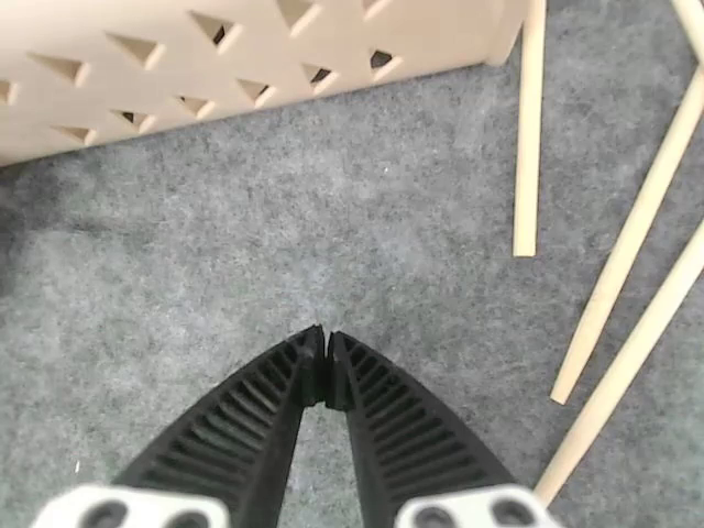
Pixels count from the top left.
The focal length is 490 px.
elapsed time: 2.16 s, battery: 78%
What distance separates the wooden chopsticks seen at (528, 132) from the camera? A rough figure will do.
about 5 inches
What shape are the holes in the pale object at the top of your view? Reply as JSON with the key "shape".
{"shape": "triangular"}
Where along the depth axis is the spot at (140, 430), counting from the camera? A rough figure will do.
about 6 inches
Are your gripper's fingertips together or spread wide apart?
Together, or nearly so
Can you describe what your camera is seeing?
Above a mottled grey surface, black ribbed gripper fingers point towards a pale object with rows of holes, with several thin wooden sticks lying to the right.
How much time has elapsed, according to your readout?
The elapsed time is 2.16 s.
